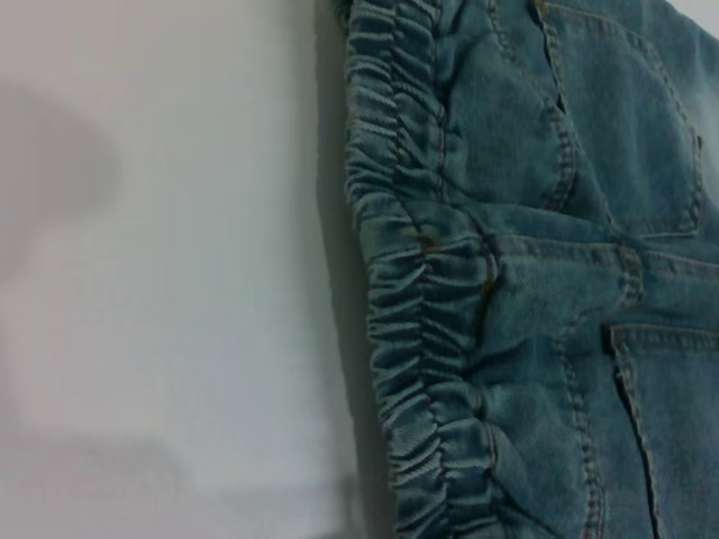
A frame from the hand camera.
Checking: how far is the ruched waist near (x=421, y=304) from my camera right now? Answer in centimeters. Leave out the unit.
23.7
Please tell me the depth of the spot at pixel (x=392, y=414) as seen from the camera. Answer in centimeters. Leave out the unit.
22.5
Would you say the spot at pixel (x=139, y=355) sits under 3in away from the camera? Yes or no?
No
